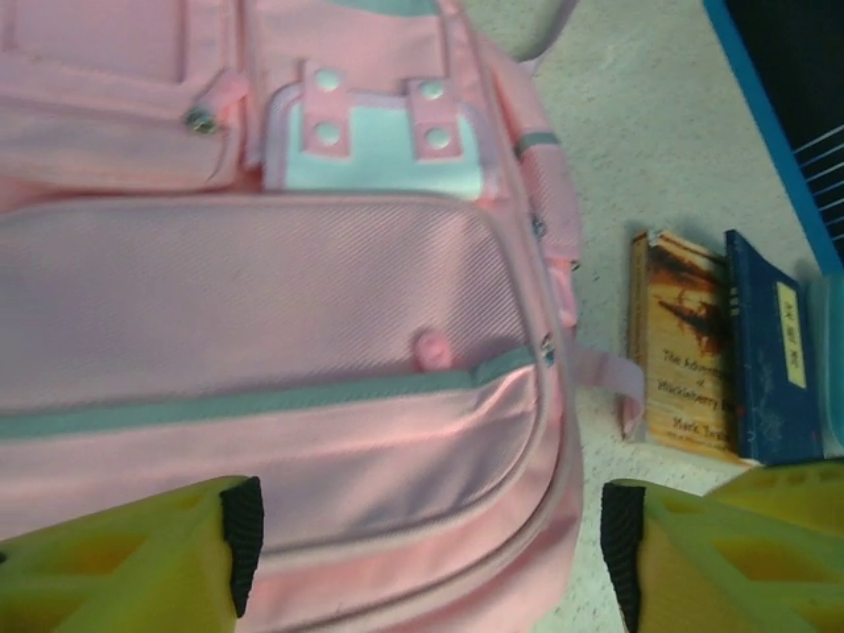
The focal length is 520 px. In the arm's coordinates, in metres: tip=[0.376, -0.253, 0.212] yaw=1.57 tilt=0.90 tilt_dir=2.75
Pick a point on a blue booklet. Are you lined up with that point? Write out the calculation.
Blue booklet: pixel (765, 346)
Where the gripper would land, going straight down: (297, 499)
Gap right in the image ~ 0.366 m
Gap up in the image ~ 0.116 m
Image right, in the arm's axes = (cos(yaw), sin(yaw)) = (cos(1.57), sin(1.57)) = (0.001, 1.000)
Image up, in the arm's axes = (-sin(yaw), cos(yaw)) = (-1.000, 0.001)
Move = gap right * image right + gap up * image up = 0.366 * (0.001, 1.000) + 0.116 * (-1.000, 0.001) = (-0.116, 0.366) m
Target = tip + move = (0.376, -0.253) + (-0.116, 0.366) = (0.260, 0.113) m
Length of the move = sqrt((-0.116)**2 + 0.366**2) = 0.384 m
Lined up (within 0.02 m)? 0.384 >= 0.02, so no
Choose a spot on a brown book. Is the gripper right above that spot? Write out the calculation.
Brown book: pixel (685, 346)
Where the gripper would land, going straight down: (297, 499)
Gap right in the image ~ 0.295 m
Gap up in the image ~ 0.112 m
Image right, in the arm's axes = (cos(yaw), sin(yaw)) = (cos(1.57), sin(1.57)) = (0.001, 1.000)
Image up, in the arm's axes = (-sin(yaw), cos(yaw)) = (-1.000, 0.001)
Move = gap right * image right + gap up * image up = 0.295 * (0.001, 1.000) + 0.112 * (-1.000, 0.001) = (-0.112, 0.295) m
Target = tip + move = (0.376, -0.253) + (-0.112, 0.295) = (0.264, 0.042) m
Length of the move = sqrt((-0.112)**2 + 0.295**2) = 0.316 m
Lined up (within 0.02 m)? 0.316 >= 0.02, so no
